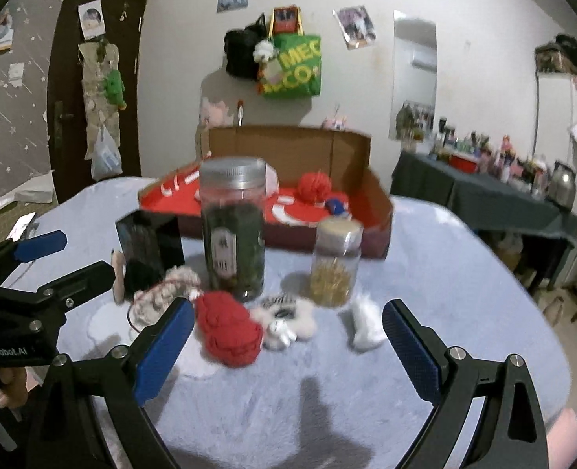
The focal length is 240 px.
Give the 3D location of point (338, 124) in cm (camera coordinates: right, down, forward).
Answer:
(28.1, -61.8, 125.3)

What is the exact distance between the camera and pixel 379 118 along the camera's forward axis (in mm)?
1260

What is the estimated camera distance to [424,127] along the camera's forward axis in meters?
1.23

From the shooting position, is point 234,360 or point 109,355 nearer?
point 109,355

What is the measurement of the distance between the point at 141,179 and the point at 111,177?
105.2cm

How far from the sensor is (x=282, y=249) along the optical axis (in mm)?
310

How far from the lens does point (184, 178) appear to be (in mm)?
441

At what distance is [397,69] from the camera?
109.6 centimetres

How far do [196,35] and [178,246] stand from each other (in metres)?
1.65

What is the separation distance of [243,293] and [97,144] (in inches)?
57.55

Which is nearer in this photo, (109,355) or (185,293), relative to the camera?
(109,355)

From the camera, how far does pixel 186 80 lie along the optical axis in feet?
4.17

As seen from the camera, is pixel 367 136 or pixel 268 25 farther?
pixel 268 25

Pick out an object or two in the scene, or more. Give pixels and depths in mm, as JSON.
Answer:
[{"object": "white fluffy flower", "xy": [289, 322], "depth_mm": 189}, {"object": "metal lid", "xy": [232, 173], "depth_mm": 171}, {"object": "black box", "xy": [150, 241], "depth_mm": 221}]

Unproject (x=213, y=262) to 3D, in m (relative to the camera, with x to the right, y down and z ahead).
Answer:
(-0.065, 0.025, 0.204)

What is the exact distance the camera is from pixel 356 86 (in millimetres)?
1194

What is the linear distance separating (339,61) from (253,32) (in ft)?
1.71

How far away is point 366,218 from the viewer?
0.38m
